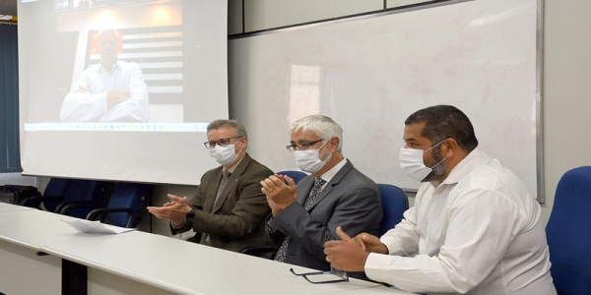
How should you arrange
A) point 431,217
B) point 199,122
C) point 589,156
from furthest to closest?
point 199,122, point 589,156, point 431,217

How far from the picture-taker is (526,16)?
2.76 metres

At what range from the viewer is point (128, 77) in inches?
183

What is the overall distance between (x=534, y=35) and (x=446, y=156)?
40.2 inches

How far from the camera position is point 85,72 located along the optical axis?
15.9 feet

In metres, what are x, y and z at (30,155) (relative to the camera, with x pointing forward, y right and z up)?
(5.21, -2.20, -0.07)

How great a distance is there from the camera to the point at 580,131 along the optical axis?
8.64 ft

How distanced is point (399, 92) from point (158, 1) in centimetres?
210

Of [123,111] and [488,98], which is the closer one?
[488,98]

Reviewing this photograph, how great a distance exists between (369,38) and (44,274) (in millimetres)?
1998

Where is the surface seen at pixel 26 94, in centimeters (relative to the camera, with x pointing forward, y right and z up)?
(526, -225, 44)

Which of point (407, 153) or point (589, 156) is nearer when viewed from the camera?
point (407, 153)

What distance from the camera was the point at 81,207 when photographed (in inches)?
191

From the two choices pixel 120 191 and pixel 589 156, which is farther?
pixel 120 191

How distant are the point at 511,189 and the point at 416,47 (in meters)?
1.50

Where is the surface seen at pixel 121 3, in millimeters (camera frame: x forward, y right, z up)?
(4703, -1299, 1079)

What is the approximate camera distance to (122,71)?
466 cm

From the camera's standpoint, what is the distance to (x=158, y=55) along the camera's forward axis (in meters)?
4.51

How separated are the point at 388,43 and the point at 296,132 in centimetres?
78

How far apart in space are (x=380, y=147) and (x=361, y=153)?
5.6 inches

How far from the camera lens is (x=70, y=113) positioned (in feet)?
16.2

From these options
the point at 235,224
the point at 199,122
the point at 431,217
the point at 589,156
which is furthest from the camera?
the point at 199,122

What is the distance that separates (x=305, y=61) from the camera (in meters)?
3.80
